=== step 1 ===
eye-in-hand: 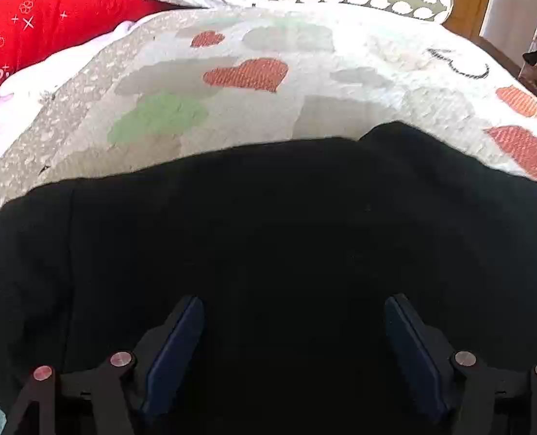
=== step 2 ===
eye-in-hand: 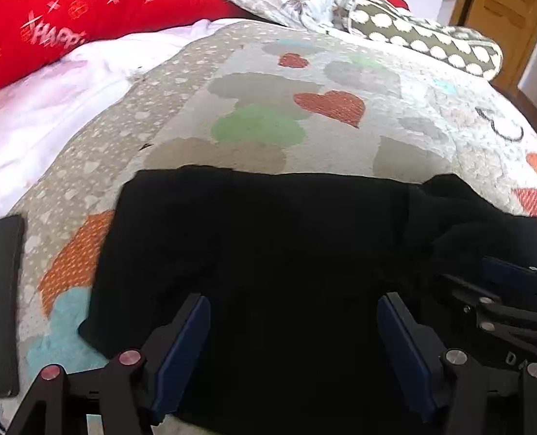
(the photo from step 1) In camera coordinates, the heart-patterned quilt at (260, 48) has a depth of 0.345 metres.
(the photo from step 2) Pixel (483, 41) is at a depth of 0.494 metres.
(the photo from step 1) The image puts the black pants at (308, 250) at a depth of 0.129 metres.
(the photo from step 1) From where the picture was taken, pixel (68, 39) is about 0.441 metres away.
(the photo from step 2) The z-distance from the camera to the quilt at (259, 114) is 0.327 metres.
